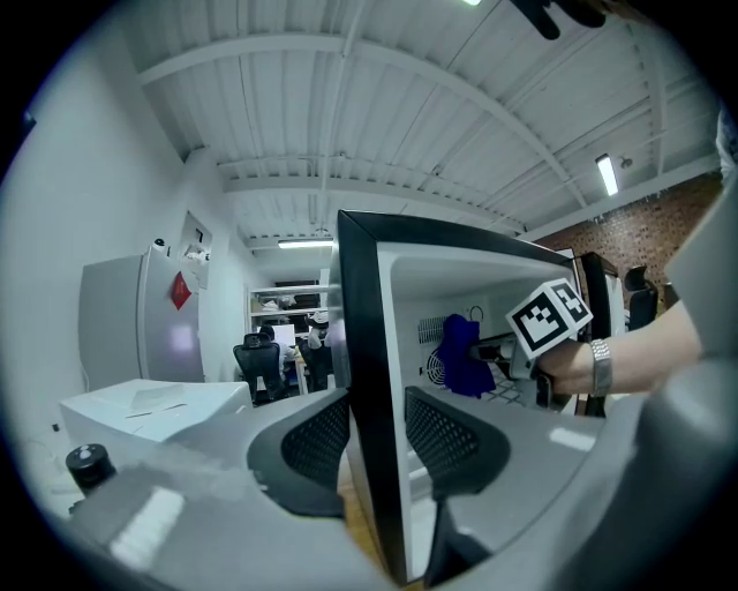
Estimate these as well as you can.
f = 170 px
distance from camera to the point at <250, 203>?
2011 millimeters
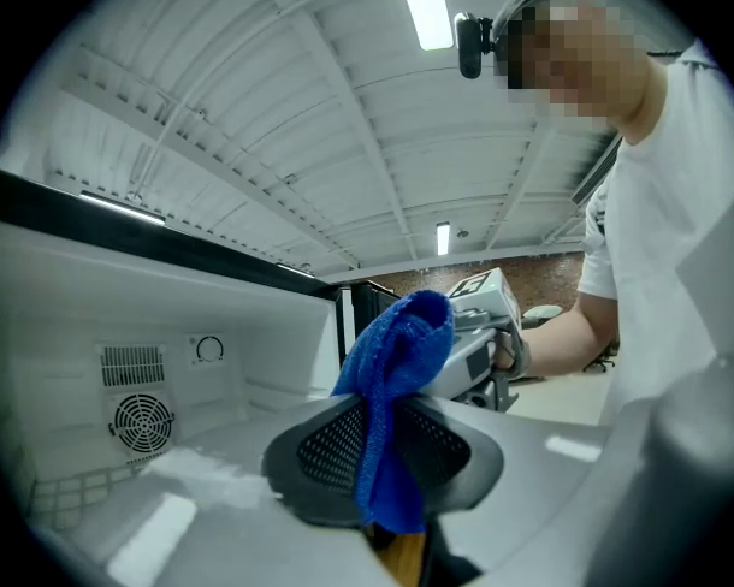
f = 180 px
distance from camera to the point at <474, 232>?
3143 millimeters
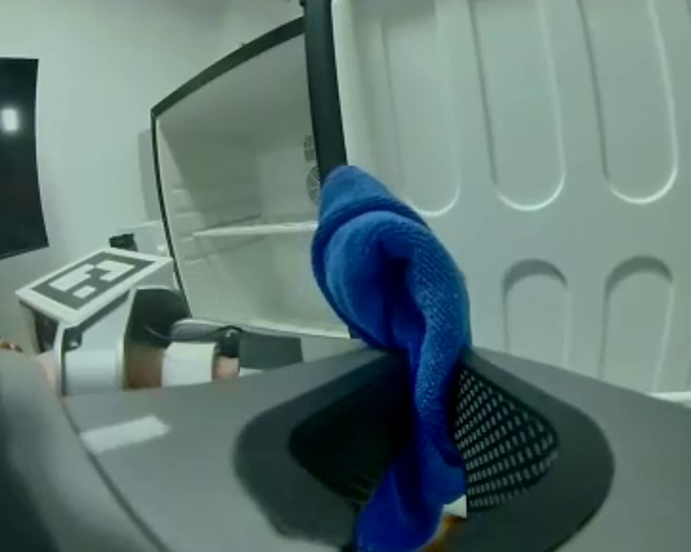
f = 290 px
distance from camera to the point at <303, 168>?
538 millimeters
